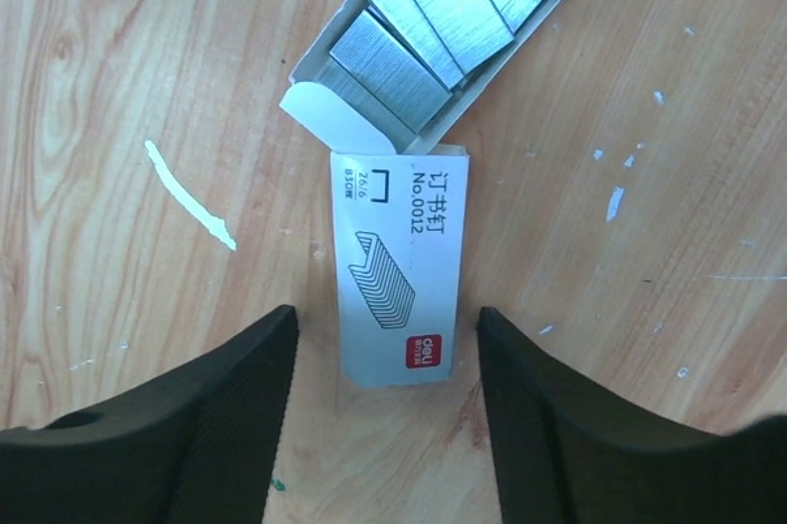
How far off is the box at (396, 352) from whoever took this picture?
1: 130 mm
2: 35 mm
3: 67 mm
1
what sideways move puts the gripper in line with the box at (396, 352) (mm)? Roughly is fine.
3 mm to the right
